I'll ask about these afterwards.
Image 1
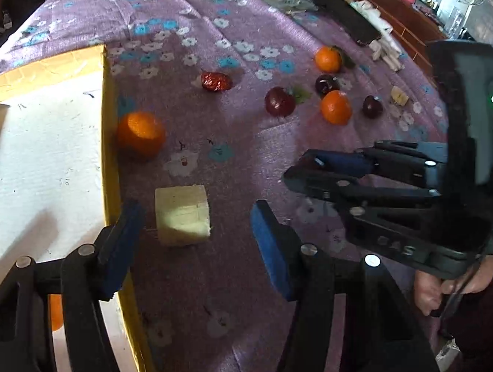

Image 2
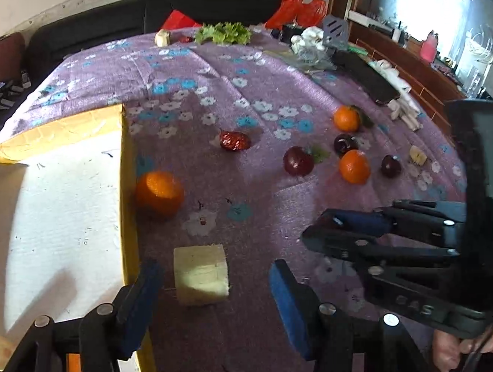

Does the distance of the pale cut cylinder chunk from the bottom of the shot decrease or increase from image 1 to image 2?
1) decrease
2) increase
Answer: 1)
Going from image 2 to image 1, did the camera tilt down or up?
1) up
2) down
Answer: 2)
